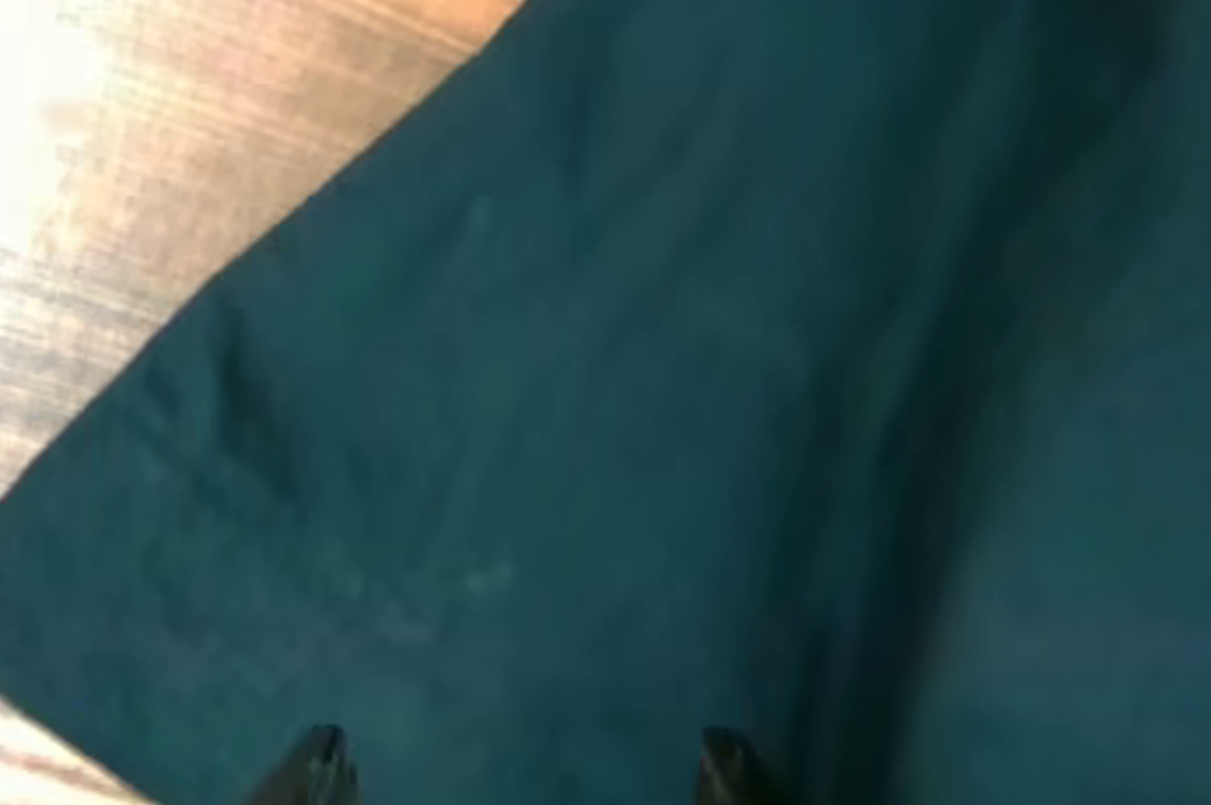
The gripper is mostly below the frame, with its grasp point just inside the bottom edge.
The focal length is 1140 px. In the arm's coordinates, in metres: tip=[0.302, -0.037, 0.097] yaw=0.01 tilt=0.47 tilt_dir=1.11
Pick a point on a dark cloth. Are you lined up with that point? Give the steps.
Dark cloth: pixel (939, 372)
Where the gripper would land: (389, 548)
Gap right in the image ≈ 0.106 m
Gap up in the image ≈ 0.031 m
Image right, in the arm's axes = (cos(yaw), sin(yaw)) = (cos(0.01), sin(0.01)) = (1.000, 0.010)
Image up, in the arm's axes = (-sin(yaw), cos(yaw)) = (-0.010, 1.000)
Move = gap right × image right + gap up × image up = 0.106 × (1.000, 0.010) + 0.031 × (-0.010, 1.000) = (0.106, 0.032) m
Goal = tip + move = (0.302, -0.037) + (0.106, 0.032) = (0.408, -0.005) m
Distance to move = √(0.106² + 0.032²) = 0.111 m
Lined up (within 0.02 m)? 0.111 ≥ 0.02, so no
